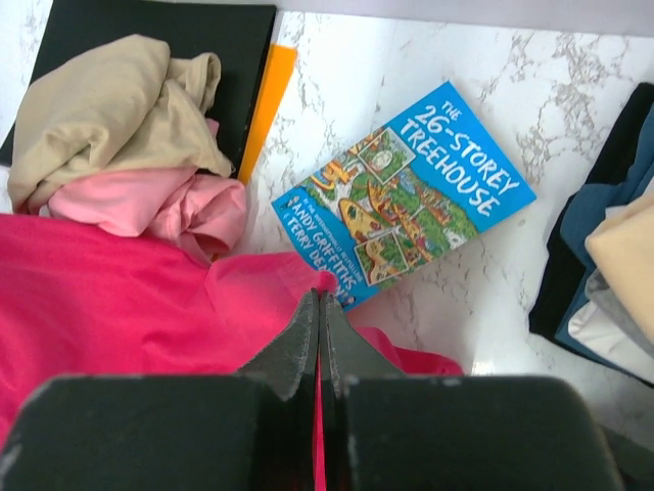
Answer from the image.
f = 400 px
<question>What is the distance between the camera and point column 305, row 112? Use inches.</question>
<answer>Approximately 16.2 in.</answer>
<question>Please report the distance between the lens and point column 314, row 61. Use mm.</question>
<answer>Roughly 412 mm from the viewpoint.</answer>
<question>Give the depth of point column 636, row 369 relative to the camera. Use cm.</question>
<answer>Approximately 27.6 cm.</answer>
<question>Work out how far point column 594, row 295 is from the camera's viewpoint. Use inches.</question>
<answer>10.1 in from the camera.</answer>
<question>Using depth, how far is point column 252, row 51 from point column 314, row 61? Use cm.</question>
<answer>It comes to 6.8 cm.</answer>
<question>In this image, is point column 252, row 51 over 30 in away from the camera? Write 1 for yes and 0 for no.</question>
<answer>0</answer>
